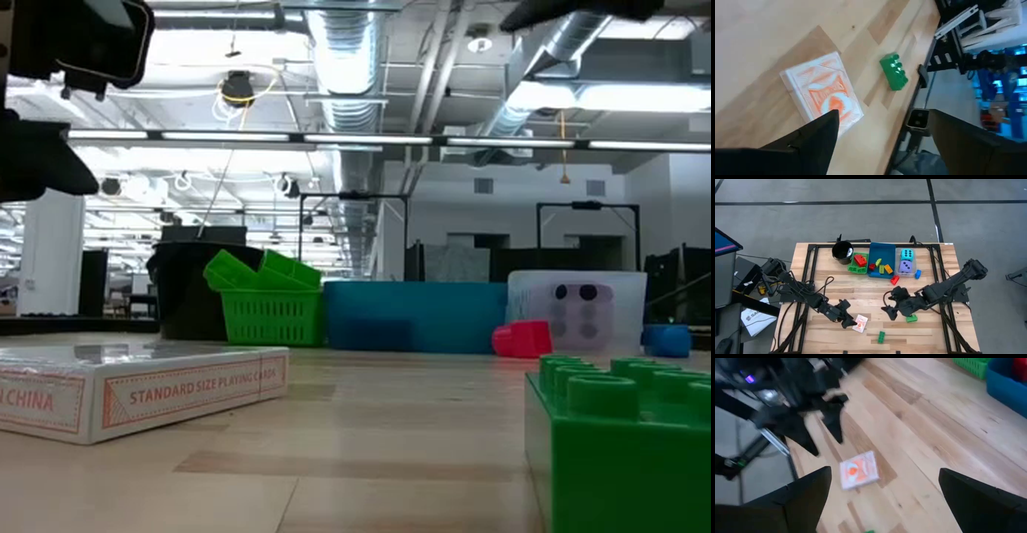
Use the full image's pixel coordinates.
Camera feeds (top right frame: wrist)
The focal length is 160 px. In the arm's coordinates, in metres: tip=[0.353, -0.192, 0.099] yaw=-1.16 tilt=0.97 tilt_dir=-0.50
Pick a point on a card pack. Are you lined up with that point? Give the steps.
Card pack: at (825, 95)
Going straight down, the gripper lands at: (810, 117)
Offset right in the image ≈ 0.006 m
Offset up in the image ≈ 0.023 m
Image right, in the arm's axes = (cos(yaw), sin(yaw)) = (cos(-1.16), sin(-1.16)) = (0.399, -0.917)
Image up, in the arm's axes = (-sin(yaw), cos(yaw)) = (0.917, 0.399)
Move = offset right × image right + offset up × image up = 0.006 × (0.399, -0.917) + 0.023 × (0.917, 0.399) = (0.023, 0.004) m
Goal = tip + move = (0.353, -0.192) + (0.023, 0.004) = (0.376, -0.188) m
Length of the move = √(0.023² + 0.004²) = 0.023 m
Lined up (within 0.02 m)? 0.023 ≥ 0.02, so no
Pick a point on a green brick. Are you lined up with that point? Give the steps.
Green brick: at (893, 73)
Going straight down, the gripper lands at: (810, 117)
Offset right in the image ≈ 0.138 m
Offset up in the image ≈ 0.076 m
Image right, in the arm's axes = (cos(yaw), sin(yaw)) = (cos(-1.16), sin(-1.16)) = (0.399, -0.917)
Image up, in the arm's axes = (-sin(yaw), cos(yaw)) = (0.917, 0.399)
Move = offset right × image right + offset up × image up = 0.138 × (0.399, -0.917) + 0.076 × (0.917, 0.399) = (0.125, -0.096) m
Goal = tip + move = (0.353, -0.192) + (0.125, -0.096) = (0.478, -0.288) m
Length of the move = √(0.125² + (-0.096)²) = 0.158 m
Lined up (within 0.02 m)? 0.158 ≥ 0.02, so no
